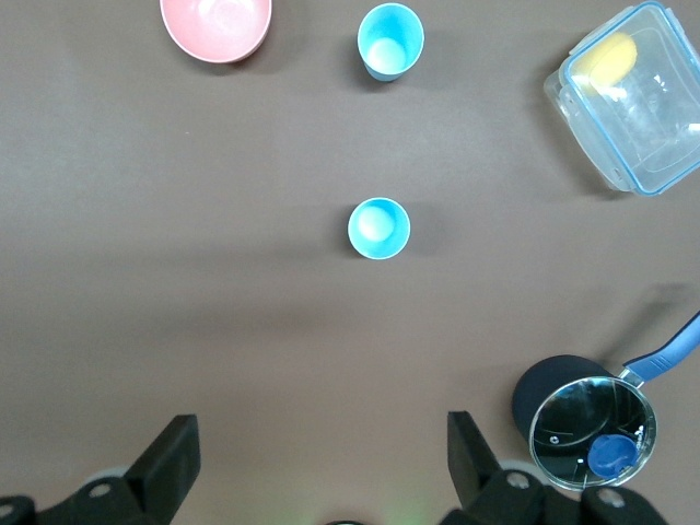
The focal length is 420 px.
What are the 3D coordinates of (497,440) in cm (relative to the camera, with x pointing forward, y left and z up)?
(66.5, -22.8, -27.8)

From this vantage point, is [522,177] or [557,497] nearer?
[557,497]

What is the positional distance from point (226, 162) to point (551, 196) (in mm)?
460

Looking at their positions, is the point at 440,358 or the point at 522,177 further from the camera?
the point at 440,358

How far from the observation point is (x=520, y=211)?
0.599m

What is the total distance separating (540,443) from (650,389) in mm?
208

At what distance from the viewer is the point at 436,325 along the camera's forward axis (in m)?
0.632

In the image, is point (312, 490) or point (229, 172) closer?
point (229, 172)

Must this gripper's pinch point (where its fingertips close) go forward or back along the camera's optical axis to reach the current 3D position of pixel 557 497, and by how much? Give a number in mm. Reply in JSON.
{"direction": "back", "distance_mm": 59}

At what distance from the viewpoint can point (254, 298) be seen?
0.628 meters

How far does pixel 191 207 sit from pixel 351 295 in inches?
10.36

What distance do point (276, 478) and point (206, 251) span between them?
0.383 meters

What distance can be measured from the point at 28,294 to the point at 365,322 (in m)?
0.509

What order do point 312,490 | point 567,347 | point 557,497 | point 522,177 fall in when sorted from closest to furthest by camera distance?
point 557,497 → point 522,177 → point 567,347 → point 312,490

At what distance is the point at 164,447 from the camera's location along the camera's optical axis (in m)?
0.125

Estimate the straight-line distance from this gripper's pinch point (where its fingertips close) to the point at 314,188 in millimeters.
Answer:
467

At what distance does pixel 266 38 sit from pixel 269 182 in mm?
189

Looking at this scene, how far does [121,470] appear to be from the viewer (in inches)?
26.96

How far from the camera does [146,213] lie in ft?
1.994

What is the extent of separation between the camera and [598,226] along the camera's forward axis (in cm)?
60.1

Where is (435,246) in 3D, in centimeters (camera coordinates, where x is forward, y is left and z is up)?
(61.1, -12.0, 2.5)

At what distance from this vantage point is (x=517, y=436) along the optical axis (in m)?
0.663

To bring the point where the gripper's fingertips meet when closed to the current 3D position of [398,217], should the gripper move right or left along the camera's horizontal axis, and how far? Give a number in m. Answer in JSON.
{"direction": "right", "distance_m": 0.072}

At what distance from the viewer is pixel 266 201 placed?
1.976 feet

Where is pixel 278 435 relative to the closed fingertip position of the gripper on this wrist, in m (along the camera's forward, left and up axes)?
(0.505, 0.107, -0.212)

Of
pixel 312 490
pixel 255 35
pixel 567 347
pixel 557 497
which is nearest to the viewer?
pixel 557 497

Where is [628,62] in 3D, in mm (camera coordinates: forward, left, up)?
(513, -337, 246)
